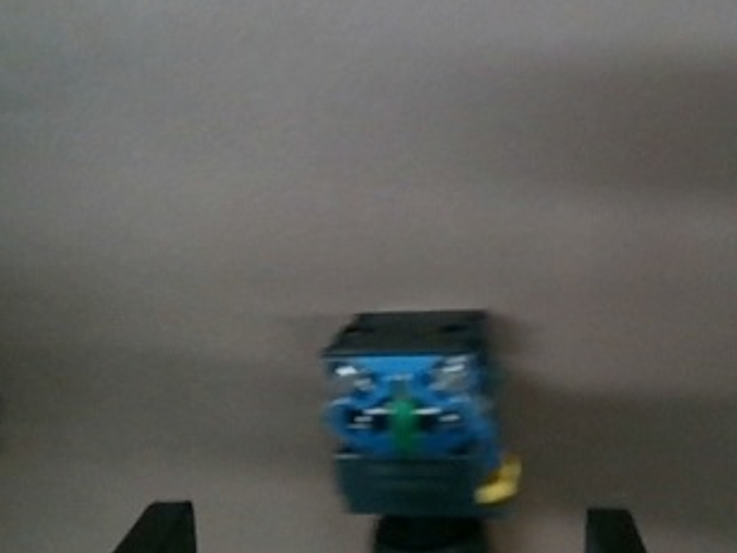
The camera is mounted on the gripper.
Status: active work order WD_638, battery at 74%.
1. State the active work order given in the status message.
The active work order is WD_638.
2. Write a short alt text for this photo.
Blue and black device on a plain surface
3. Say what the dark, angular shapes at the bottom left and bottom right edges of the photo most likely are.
They are most likely the fingers of the gripper.
4. Determine whether the spot at pixel <99, 317> is positioned farther from the camera than the point located at <412, 463>. Write 1 for yes and 0 for no.
1
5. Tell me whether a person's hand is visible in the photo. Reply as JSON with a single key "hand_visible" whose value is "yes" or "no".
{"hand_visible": "no"}
6. Compute the depth of the spot at pixel <264, 329> in camera coordinates. Report lengths in millimeters. Number only.
232
